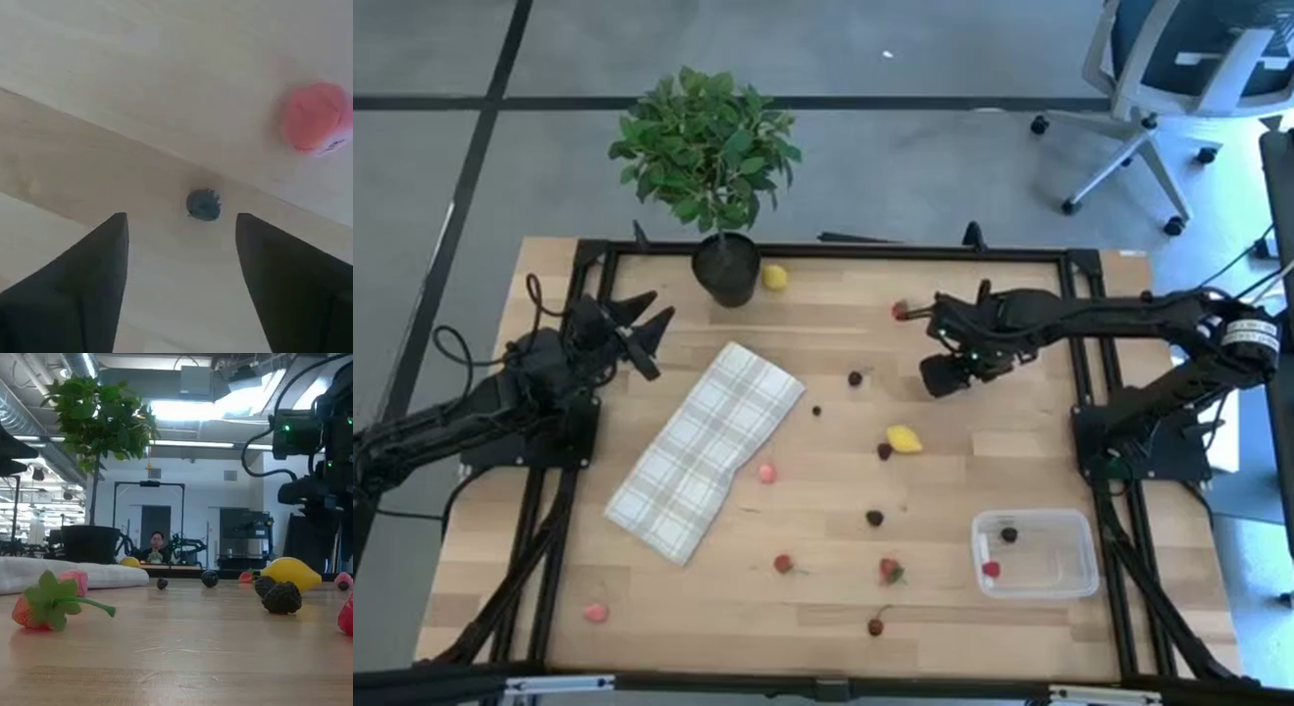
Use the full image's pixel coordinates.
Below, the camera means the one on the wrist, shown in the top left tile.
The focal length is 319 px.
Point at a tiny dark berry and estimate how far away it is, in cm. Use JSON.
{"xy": [203, 204], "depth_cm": 15.1}
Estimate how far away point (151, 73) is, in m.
0.143
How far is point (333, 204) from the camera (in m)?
0.151
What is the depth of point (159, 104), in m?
0.145
